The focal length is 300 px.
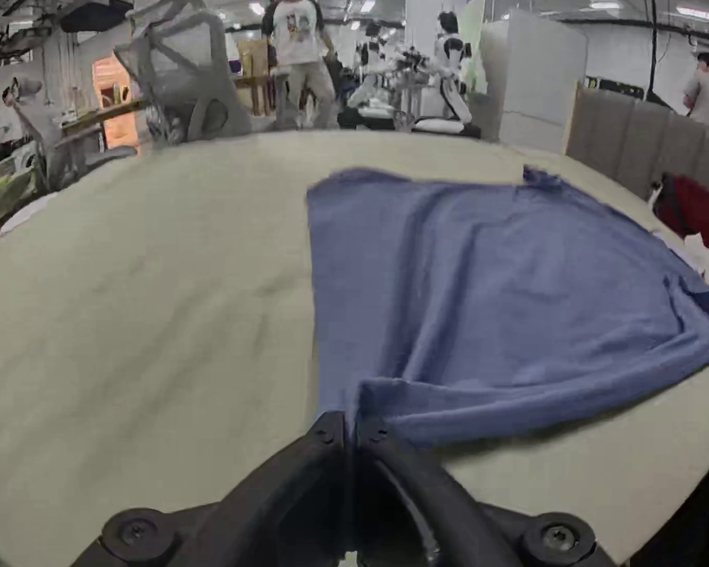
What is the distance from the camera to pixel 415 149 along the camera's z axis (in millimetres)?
743

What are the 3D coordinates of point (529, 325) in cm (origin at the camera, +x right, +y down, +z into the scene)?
(13.4, 3.2, 20.0)

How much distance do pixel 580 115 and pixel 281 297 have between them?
1.380 metres

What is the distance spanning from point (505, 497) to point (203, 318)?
239 millimetres

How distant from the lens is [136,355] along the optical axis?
18.3 cm

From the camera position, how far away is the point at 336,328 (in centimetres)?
20.5

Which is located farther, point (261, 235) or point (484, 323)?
point (261, 235)

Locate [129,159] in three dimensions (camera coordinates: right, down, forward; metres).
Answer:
(-0.843, -0.477, 0.840)

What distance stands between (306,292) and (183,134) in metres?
1.047

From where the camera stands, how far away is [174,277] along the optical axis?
26.1cm

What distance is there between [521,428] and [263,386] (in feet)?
0.512

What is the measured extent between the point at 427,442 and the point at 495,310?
0.126 metres

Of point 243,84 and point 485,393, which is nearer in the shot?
point 485,393

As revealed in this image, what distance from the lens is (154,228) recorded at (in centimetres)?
35.1

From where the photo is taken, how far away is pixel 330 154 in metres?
0.646

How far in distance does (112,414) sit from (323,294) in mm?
184

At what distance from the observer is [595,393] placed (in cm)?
13.6

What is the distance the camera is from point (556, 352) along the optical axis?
6.98 inches

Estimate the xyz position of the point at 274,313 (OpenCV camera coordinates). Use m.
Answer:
(-0.063, 0.023, 0.225)

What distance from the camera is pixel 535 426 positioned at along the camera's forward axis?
0.442 ft

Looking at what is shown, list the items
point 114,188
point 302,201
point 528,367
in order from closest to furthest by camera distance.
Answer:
point 528,367 → point 302,201 → point 114,188

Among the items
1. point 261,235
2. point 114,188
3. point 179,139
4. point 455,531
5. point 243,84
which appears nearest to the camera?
point 455,531
